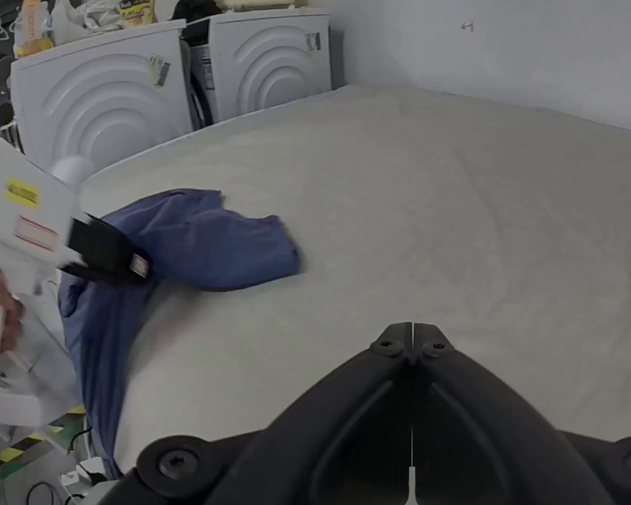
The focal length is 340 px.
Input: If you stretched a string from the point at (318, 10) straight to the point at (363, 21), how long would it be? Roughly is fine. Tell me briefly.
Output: 214 mm
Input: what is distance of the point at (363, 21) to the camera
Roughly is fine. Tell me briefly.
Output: 1205 mm from the camera.
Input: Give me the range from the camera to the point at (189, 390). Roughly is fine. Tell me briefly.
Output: About 274 mm.
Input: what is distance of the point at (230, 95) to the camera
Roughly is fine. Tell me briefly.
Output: 1079 mm.
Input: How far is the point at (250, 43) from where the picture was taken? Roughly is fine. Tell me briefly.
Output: About 1031 mm.
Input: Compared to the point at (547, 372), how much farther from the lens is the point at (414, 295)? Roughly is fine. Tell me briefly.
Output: 100 mm.
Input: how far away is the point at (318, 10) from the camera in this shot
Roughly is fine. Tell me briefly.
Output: 1136 mm.
